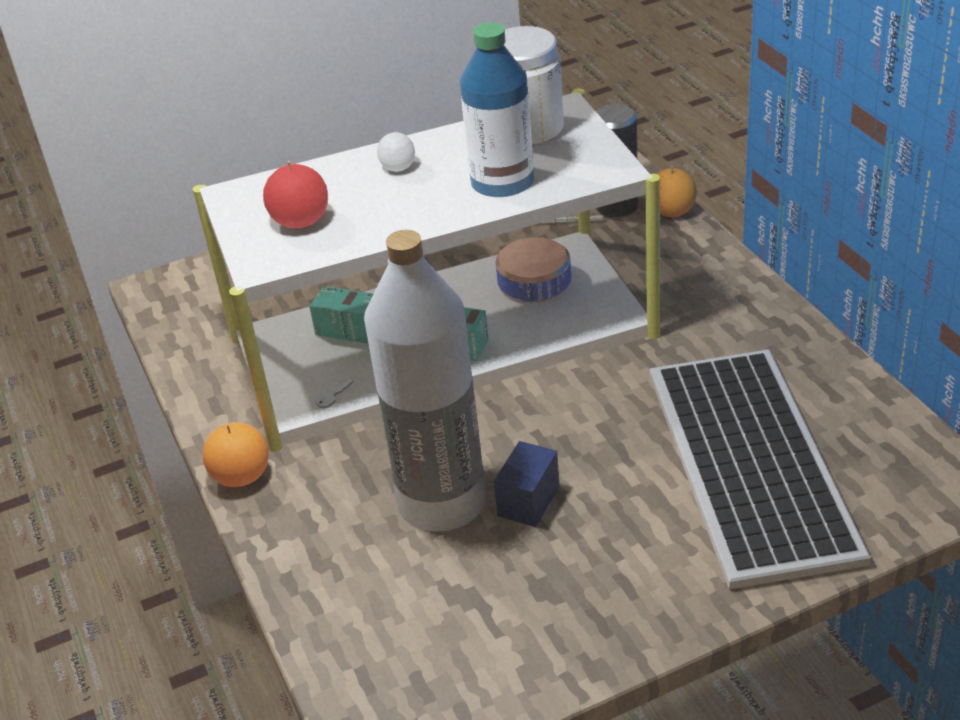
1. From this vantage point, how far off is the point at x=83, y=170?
around 1.90 m
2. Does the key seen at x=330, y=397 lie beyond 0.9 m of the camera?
yes
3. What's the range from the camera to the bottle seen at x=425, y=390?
around 1.22 m
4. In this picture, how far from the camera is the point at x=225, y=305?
around 1.55 m
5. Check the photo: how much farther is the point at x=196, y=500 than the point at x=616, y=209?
around 0.63 m
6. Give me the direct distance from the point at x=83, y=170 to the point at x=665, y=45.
around 2.36 m
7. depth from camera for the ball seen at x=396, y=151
around 1.42 m
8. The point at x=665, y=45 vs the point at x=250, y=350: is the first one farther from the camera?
yes
